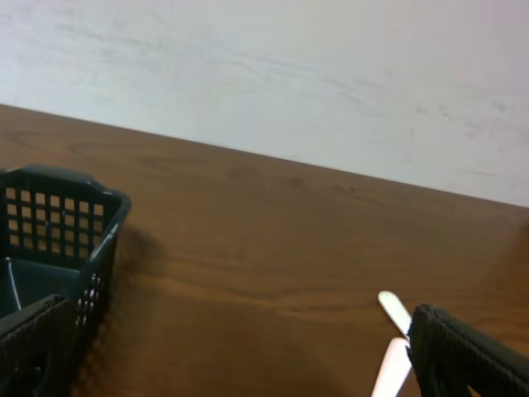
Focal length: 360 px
How far is the black basket at [3, 243] beyond where the jaws currently end, along the gripper axis? Roughly is fine.
=> 186 mm
I'm aiming for the black basket at [3, 243]: left or right from here?
=> left
